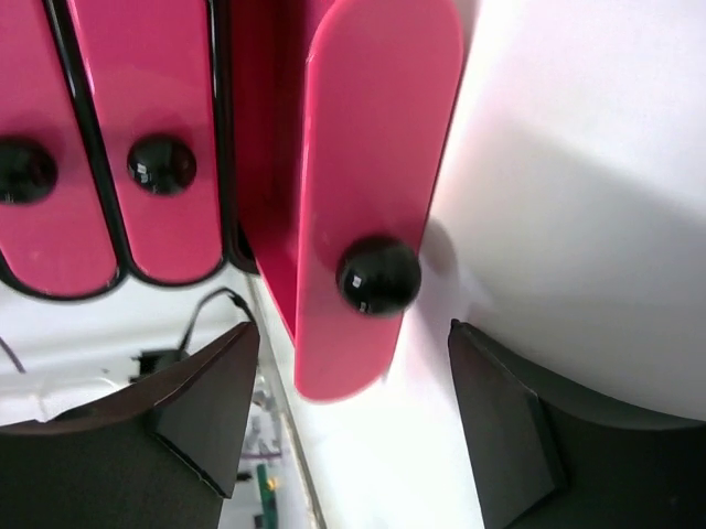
Query: Is the gripper to the left of the drawer knob located at [28, 168] in the image? Yes or no?
Result: no
Query: Do we move right or left to line up with the pink drawer located at [146, 52]?
Result: left
Query: How far is it, along the gripper's heading, from the fingertips to the pink drawer located at [146, 52] in meters? Just the number.
Result: 0.108
Query: how far do the fingers have to go forward to get to the drawer knob located at [28, 168]
Use meters. Just the number.
Result: 0.070
